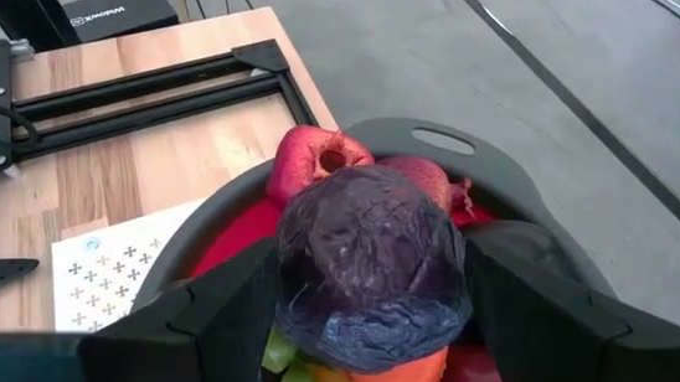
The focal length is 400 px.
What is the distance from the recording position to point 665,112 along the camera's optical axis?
1.80 m

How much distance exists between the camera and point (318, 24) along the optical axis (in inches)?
77.87

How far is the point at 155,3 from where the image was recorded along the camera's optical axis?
4.857 feet

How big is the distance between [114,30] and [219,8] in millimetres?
701

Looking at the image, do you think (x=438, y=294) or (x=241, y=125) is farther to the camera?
(x=241, y=125)

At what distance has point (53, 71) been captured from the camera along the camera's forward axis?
50.9 cm

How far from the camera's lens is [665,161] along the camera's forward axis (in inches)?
64.84

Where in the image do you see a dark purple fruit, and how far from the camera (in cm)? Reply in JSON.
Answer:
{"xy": [365, 257], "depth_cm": 9.8}

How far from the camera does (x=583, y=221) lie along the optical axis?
1.47 m

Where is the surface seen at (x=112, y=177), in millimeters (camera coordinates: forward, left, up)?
(438, 249, 14)

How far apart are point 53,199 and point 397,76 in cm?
159.0

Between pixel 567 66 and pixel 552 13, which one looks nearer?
pixel 567 66

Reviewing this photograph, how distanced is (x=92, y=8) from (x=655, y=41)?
2.61m

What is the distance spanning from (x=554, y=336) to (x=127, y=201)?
44.1 cm

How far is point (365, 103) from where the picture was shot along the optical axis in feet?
5.61

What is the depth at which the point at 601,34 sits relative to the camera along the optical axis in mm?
2079

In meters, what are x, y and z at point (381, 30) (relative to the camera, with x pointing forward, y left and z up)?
(1.980, -0.204, 0.793)

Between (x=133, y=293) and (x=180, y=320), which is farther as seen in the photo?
(x=133, y=293)
